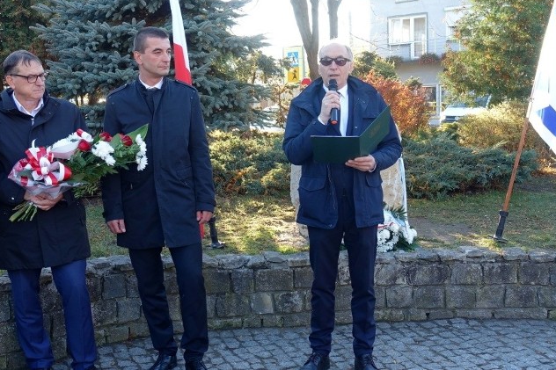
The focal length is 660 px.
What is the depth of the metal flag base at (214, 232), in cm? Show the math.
Opposite edges: (210, 219), (221, 249)
True size ≈ 30.3 cm
Apparent size = √((221 − 210)² + (249 − 219)²) = 32 px
Distance = focal length × true size ÷ apparent size = 660 × 30.3 ÷ 32 = 624.9 cm
